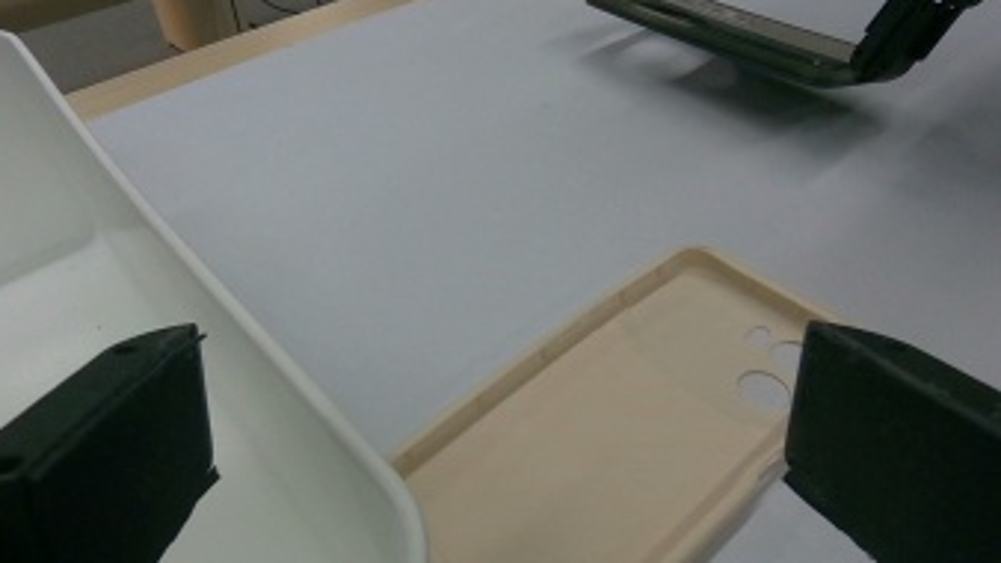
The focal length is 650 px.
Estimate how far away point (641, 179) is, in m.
0.320
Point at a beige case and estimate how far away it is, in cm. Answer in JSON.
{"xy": [584, 475], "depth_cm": 20.6}
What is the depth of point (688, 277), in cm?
26.8
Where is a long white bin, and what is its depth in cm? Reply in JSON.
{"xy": [4, 262], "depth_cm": 28.4}
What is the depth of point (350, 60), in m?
0.428
